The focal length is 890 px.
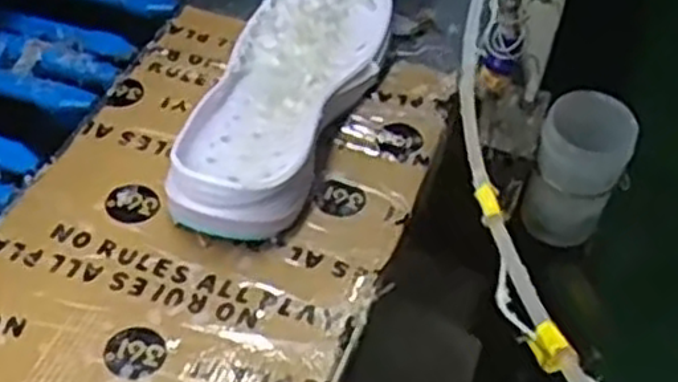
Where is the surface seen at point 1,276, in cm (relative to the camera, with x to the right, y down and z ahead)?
(-20.0, 5.1, 52.4)

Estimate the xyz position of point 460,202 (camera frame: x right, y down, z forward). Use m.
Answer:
(0.153, 0.014, 1.124)

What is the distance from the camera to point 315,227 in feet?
1.876

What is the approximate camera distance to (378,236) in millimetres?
570

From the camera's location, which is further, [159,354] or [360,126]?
[360,126]

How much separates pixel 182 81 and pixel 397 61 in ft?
0.559

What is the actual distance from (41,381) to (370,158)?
26.0 cm

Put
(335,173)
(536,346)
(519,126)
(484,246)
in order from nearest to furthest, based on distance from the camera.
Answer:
(536,346) < (335,173) < (519,126) < (484,246)

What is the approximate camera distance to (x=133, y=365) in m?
0.494

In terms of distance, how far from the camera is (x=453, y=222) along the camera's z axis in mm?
1143

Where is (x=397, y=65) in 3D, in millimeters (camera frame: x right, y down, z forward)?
(46, -97, 689)

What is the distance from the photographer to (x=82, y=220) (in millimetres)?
559

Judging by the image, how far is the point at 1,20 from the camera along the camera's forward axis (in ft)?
2.543

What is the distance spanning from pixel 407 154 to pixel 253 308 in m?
0.169

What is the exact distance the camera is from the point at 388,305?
3.897 ft

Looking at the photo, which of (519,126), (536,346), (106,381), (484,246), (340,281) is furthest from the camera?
(484,246)

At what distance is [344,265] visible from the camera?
1.807 feet

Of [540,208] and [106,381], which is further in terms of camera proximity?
[540,208]

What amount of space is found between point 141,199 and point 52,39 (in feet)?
0.787

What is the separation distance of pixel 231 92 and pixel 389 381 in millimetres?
676

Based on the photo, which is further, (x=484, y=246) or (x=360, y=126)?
(x=484, y=246)

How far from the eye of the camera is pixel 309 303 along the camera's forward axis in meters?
0.528

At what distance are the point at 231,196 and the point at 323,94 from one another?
13.2cm
